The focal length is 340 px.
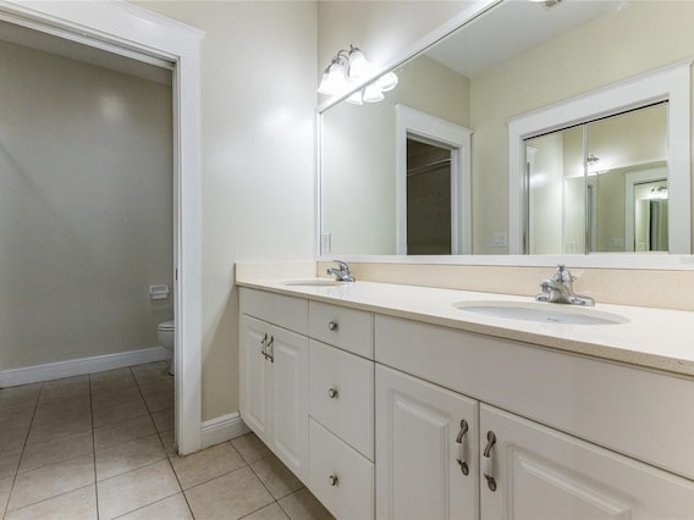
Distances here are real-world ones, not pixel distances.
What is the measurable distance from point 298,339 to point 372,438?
0.44m

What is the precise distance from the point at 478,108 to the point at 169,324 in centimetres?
256

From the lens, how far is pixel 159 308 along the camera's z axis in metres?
2.93

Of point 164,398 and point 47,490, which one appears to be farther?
point 164,398

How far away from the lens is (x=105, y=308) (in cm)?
267

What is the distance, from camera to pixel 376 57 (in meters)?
1.69

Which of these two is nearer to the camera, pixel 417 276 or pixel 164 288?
pixel 417 276

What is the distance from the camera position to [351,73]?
1.79 m

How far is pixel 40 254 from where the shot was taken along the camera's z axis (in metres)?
2.40

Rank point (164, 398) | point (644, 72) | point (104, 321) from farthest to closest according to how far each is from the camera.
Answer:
point (104, 321) → point (164, 398) → point (644, 72)

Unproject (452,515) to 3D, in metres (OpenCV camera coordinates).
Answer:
(0.23, 0.57, 0.76)

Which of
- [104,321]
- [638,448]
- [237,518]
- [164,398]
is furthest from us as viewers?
[104,321]

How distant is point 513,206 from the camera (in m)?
1.24

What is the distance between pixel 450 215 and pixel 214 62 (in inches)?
54.4

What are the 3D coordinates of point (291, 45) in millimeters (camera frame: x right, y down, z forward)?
(-327, -1242, 1948)

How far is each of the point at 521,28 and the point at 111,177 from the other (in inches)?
116

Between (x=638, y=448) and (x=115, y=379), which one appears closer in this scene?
(x=638, y=448)

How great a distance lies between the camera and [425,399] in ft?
2.68

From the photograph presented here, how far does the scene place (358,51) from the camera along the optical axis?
173cm

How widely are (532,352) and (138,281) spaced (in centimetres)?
307

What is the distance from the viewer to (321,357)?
3.76 ft

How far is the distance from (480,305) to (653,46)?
2.67ft

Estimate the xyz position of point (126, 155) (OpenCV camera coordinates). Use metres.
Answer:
(-1.85, -0.87, 2.75)
